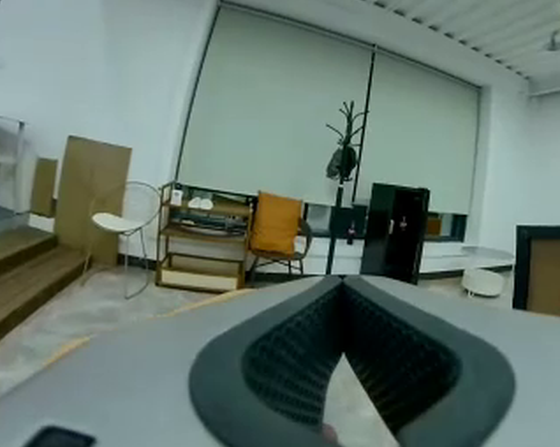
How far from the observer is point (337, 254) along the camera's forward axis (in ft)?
8.739

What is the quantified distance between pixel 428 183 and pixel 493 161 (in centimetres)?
110.5

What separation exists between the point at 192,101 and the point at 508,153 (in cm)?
411.0

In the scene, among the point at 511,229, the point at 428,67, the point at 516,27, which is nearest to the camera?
the point at 516,27

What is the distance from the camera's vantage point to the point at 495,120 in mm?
2689

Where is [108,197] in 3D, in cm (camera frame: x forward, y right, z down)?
(221.9, -148.2, -14.8)

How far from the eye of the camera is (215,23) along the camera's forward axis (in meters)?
2.201

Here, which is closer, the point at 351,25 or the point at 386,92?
the point at 351,25

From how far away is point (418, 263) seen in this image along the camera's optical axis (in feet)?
7.815

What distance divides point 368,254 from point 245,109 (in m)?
1.849

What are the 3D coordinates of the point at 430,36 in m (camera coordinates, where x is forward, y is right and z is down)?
(2.223, 1.706, -2.123)

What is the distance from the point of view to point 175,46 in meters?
2.061

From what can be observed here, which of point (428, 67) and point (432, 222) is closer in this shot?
point (428, 67)

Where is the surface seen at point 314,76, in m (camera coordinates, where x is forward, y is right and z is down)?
(2.450, 0.314, -1.506)

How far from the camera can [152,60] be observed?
6.762 feet

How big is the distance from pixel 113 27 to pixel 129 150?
1182mm

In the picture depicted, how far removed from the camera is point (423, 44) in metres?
2.238

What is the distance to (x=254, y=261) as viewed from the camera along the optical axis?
8.079ft

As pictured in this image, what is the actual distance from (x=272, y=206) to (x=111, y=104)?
5.542 feet

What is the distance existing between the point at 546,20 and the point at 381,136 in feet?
7.618

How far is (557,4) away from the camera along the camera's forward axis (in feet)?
3.429

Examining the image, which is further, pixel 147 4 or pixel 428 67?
pixel 428 67

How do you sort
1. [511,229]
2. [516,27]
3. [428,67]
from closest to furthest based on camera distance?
[516,27], [428,67], [511,229]
